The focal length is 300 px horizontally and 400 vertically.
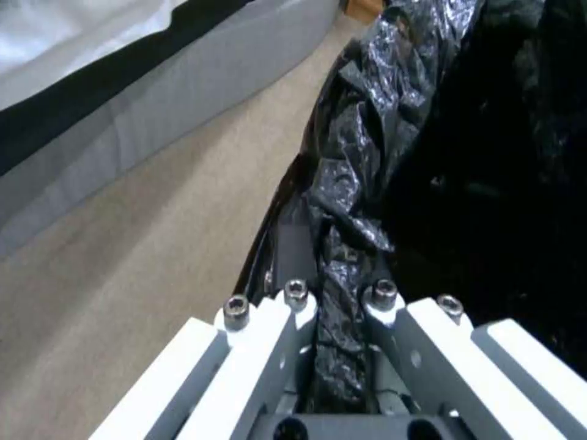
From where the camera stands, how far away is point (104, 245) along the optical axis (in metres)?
0.53

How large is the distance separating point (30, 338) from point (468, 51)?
1.967 feet

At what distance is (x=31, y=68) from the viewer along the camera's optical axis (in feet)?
0.94

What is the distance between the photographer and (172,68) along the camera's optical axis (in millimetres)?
576

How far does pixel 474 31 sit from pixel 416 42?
4.5 cm

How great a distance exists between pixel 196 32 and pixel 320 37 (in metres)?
0.58

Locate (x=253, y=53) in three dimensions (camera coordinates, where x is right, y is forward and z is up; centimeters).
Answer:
(-10.5, 76.0, 31.8)

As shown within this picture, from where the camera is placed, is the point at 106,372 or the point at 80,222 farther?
the point at 80,222

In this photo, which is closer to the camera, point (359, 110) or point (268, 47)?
point (359, 110)

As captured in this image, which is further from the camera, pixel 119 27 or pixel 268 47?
pixel 268 47

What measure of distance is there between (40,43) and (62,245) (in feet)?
1.08

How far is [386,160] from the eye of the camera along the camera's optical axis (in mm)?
145

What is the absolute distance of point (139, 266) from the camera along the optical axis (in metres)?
0.53

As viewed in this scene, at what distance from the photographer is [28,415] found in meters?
0.40

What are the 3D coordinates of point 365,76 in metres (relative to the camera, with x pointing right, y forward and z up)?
(0.036, 0.151, 0.054)

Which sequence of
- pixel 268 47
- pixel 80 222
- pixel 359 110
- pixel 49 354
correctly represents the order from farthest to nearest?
pixel 268 47
pixel 80 222
pixel 49 354
pixel 359 110

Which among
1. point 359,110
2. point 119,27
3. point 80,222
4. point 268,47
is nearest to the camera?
point 359,110

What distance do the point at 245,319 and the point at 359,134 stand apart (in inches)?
3.36

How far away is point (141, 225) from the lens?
570 millimetres

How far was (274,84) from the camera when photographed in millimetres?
897

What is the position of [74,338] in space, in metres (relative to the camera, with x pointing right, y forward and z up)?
(-0.338, 0.452, -0.138)

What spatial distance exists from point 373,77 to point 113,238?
0.55m

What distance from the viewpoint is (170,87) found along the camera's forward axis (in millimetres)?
595
